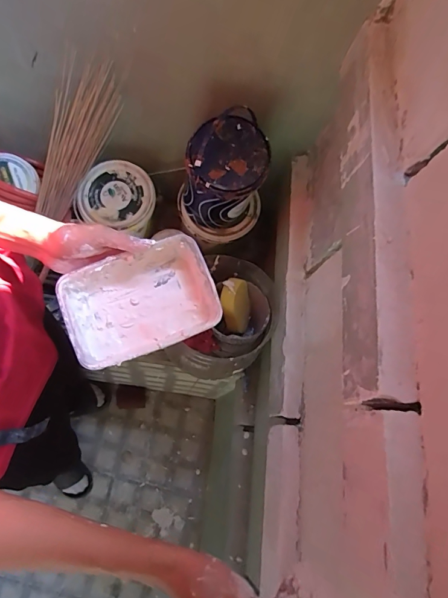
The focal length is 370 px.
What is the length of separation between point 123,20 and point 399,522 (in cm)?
79.3

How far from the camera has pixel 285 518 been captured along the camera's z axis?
62.2 centimetres

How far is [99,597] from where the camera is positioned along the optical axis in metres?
1.076

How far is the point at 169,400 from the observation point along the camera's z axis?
1363 mm

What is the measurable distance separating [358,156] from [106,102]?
46.3 centimetres

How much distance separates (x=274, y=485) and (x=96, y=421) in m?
0.851

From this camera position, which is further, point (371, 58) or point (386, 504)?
point (371, 58)

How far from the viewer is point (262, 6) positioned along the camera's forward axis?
0.612m

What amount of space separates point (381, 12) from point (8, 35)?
60.8 centimetres

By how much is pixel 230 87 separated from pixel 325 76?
6.57 inches

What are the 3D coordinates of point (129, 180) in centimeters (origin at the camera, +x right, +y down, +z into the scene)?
(-22.8, -26.6, 83.2)

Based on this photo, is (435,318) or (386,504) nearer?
(386,504)

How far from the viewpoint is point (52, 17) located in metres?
0.610

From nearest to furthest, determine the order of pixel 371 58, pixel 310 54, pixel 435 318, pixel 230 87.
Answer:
1. pixel 435 318
2. pixel 371 58
3. pixel 310 54
4. pixel 230 87

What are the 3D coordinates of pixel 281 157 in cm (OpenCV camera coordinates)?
(11.0, -30.8, 88.6)

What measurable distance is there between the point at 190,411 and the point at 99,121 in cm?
101.5

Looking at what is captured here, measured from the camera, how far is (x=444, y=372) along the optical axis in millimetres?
423

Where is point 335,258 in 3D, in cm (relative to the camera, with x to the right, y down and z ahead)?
(17.6, -6.4, 68.3)

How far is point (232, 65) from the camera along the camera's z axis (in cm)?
69.5

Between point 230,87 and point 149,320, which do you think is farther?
point 230,87

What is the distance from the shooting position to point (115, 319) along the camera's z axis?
1.385 feet

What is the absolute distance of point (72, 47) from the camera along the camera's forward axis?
651 mm

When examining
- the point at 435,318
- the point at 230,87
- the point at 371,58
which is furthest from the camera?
the point at 230,87
